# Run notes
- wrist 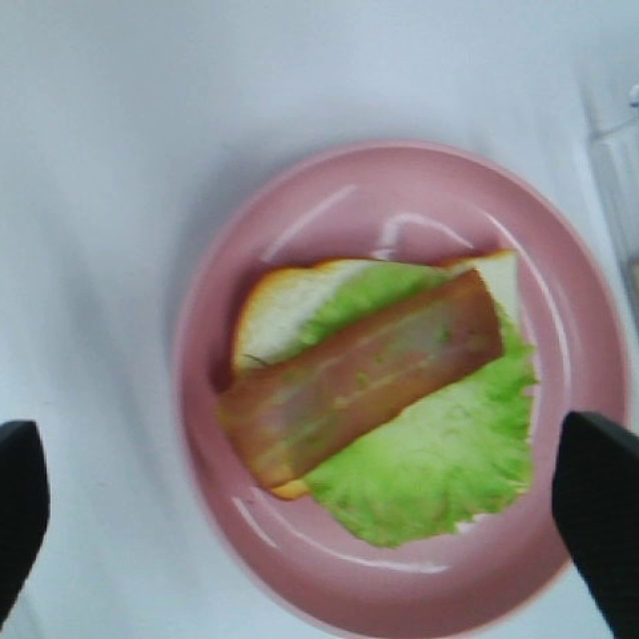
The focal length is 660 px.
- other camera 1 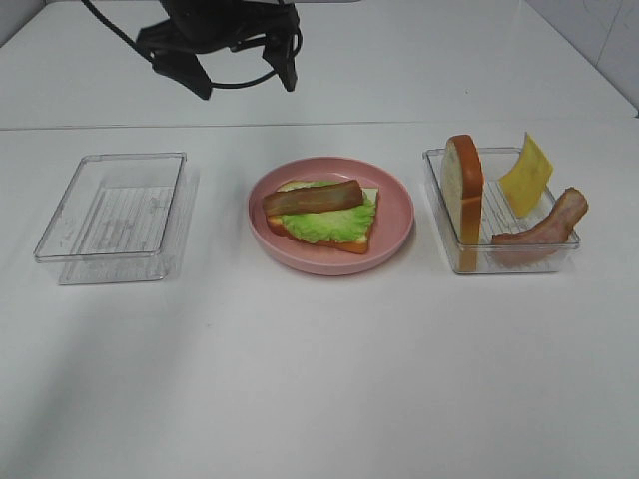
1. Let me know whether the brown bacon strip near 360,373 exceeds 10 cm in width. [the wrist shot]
no
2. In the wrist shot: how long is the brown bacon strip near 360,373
12.3 cm
